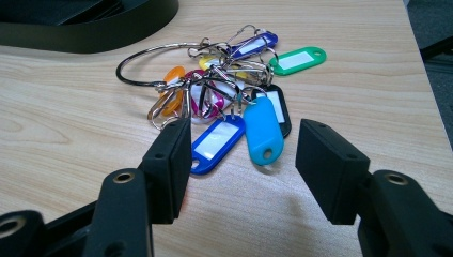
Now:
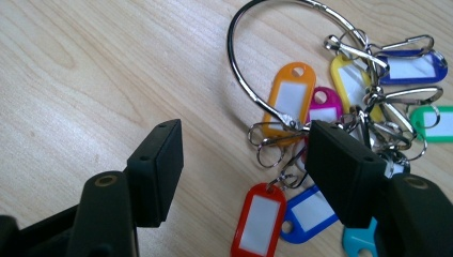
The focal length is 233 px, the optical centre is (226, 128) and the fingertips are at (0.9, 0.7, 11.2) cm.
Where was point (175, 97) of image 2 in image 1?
[93, 119]
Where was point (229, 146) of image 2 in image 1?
[134, 131]
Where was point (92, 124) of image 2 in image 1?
[29, 156]
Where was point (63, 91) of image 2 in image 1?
[11, 145]
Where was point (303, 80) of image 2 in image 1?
[177, 73]
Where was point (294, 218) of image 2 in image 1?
[198, 155]
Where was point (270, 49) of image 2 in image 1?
[157, 73]
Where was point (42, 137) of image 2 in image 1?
out of view
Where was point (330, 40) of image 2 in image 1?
[190, 50]
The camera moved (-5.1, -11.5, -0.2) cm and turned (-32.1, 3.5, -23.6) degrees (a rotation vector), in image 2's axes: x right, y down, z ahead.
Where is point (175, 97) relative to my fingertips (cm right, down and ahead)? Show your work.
In image 1: (93, 119)
Lens distortion: small
Corrected for the turn = (93, 119) rotated by (32.1, -3.5, 23.6) degrees = (82, -115)
Disparity in y = -115 − 97 = -212 px
Pixels from centre = -115 − 128 = -243 px
Depth = (focal length × move down − pixels from centre × move ahead) ÷ disparity = (233 × (-11.5) − (-243) × (-0.2)) ÷ (-212) = (-2679.5 − 48.6) ÷ (-212) = -2728.1 ÷ (-212) = 12.9 cm
Right of the camera = (x − centre x) × depth ÷ focal length = (175 − 226) × 12.9 ÷ 233 = -2.8 cm
Down from the camera = (y − centre y) × depth ÷ focal length = (97 − 128) × 12.9 ÷ 233 = -1.7 cm
From the fingertips = (right, down, depth) − fingertips = (-2.8, -1.7, 12.9) − (0.9, 0.7, 11.2) = (-3.7, -2.4, 1.7) cm
Would the fingertips close on that exact spot? no
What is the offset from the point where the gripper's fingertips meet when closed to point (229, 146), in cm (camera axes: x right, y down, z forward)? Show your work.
In image 1: (134, 131)
Lens distortion: small
Corrected for the turn = (134, 131) rotated by (32.1, -3.5, 23.6) degrees = (134, -68)
Disparity in y = -68 − 146 = -214 px
Pixels from centre = -68 − 128 = -196 px
Depth = (focal length × move down − pixels from centre × move ahead) ÷ disparity = (233 × (-11.5) − (-196) × (-0.2)) ÷ (-214) = (-2679.5 − 39.2) ÷ (-214) = -2718.7 ÷ (-214) = 12.7 cm
Right of the camera = (x − centre x) × depth ÷ focal length = (229 − 226) × 12.7 ÷ 233 = 0.2 cm
Down from the camera = (y − centre y) × depth ÷ focal length = (146 − 128) × 12.7 ÷ 233 = 1.0 cm
From the fingertips = (right, down, depth) − fingertips = (0.2, 1.0, 12.7) − (0.9, 0.7, 11.2) = (-0.7, 0.3, 1.5) cm
Would the fingertips close on that exact spot? maybe
